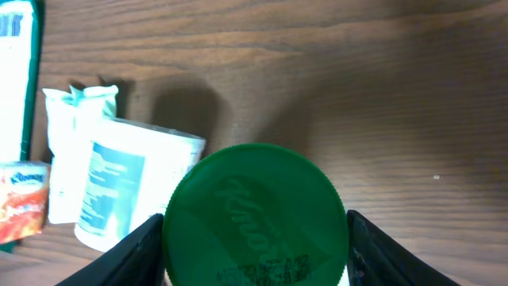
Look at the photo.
[request] Looking at the green lid at (255, 230), would the label at (115, 171) have to come closer to the camera or go farther from it to end up there?
[reply] closer
[request] Using the green lid at (255, 230) as the anchor, say whether the label at (115, 171) is right or left of it in the image.
[reply] left
[request] Answer down or up: on screen, which way is the label at (115, 171) from the green lid at (255, 230)?
[reply] up
